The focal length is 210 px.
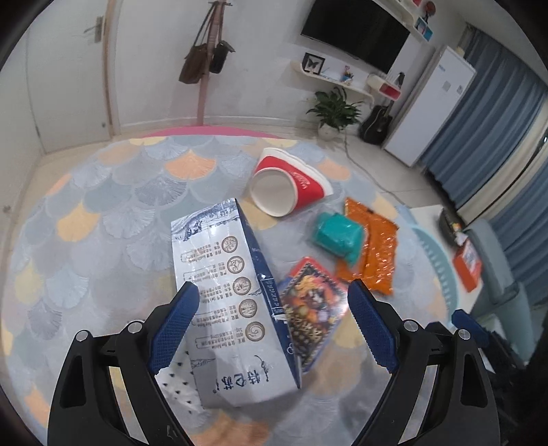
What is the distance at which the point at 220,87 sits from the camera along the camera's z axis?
1.305 metres

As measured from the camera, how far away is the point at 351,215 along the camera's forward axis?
236mm

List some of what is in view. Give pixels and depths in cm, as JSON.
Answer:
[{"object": "teal wrapper", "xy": [337, 237], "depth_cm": 19.0}, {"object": "blue-and-white carton", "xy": [236, 298], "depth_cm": 11.9}, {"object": "coat stand", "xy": [202, 98], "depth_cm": 115.0}, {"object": "tipped red paper cup", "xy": [288, 187], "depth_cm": 18.4}, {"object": "dark snack packet", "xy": [312, 309], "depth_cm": 15.4}, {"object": "orange foil packet", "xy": [373, 254], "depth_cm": 21.4}]

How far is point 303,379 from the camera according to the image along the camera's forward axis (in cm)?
13.7

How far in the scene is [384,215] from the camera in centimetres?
27.0

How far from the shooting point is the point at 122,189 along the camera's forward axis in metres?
0.179

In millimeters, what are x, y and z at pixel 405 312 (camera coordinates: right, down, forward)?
(150, 98, 195)

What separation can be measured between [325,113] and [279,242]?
1832mm

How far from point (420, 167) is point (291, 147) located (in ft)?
9.605

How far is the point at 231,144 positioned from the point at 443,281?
59.0 centimetres

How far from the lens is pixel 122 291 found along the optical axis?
0.133m

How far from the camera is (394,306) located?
0.196 m

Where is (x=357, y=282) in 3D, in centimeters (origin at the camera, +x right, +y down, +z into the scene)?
(4.2, 2.8, 10.0)

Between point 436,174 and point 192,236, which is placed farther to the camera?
point 436,174

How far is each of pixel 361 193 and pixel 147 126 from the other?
66.72 inches

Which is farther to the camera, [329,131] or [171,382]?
[329,131]

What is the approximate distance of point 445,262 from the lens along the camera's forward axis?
41.8 centimetres

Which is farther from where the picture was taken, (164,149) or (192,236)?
(164,149)
